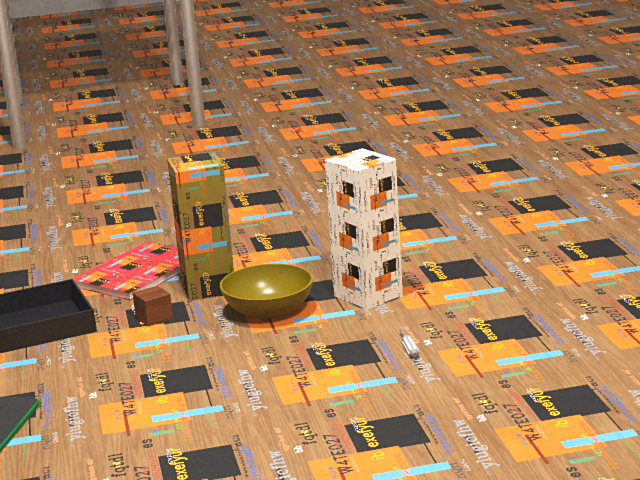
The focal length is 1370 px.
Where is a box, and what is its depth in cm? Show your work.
Position in the image: (364, 228)
Edge pixels: (359, 150), (370, 308)
Apparent size = √((370 − 359)² + (308 − 150)²) = 158 px
Physical size ≈ 22.7 cm
Distance from the camera = focal length × physical size / apparent size = 1370 × 22.7 / 158 = 196.8 cm
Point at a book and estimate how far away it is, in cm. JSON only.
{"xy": [132, 271], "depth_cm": 213.7}
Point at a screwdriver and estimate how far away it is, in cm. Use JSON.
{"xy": [409, 345], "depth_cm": 181.9}
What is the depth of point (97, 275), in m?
2.131
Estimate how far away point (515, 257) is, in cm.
211.6
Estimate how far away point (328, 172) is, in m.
1.947
